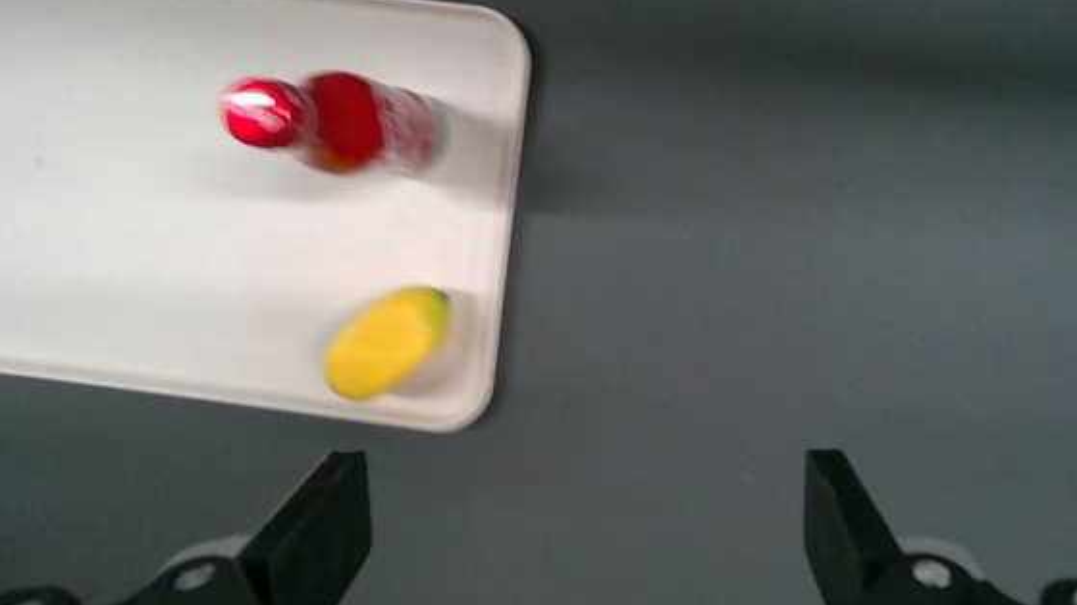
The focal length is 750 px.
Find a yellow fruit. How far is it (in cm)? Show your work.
Position in the image: (386, 341)
Edges: (332, 390), (443, 295)
Size in pixels = sqrt((443 - 332)**2 + (390 - 295)**2) = 146 px
Physical size ~ 8.3 cm
Depth = focal length * physical size / size in pixels = 750 * 8.3 / 146 = 42.6 cm
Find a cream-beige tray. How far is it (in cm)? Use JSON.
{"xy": [116, 247], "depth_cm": 47.4}
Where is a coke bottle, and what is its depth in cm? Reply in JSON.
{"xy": [334, 120], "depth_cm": 32.6}
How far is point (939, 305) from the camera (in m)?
0.471
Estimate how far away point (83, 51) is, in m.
0.468
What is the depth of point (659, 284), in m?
0.472
